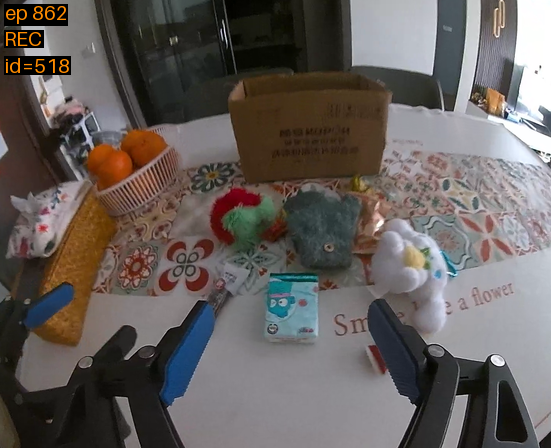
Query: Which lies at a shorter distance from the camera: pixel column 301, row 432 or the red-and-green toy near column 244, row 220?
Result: The closer one is pixel column 301, row 432.
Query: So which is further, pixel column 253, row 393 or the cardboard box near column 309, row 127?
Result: The cardboard box near column 309, row 127 is the farther one.
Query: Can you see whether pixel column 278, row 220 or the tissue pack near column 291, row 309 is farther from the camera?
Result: Pixel column 278, row 220 lies farther out.
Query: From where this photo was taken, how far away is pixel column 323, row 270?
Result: I'd estimate 0.275 m.
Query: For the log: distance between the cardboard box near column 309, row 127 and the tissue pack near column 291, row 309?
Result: About 0.245 m apart.
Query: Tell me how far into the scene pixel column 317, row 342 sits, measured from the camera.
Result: I'd estimate 0.219 m.
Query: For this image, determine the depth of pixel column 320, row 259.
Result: I'd say 0.240 m.
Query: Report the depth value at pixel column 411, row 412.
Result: 0.147 m, roughly.
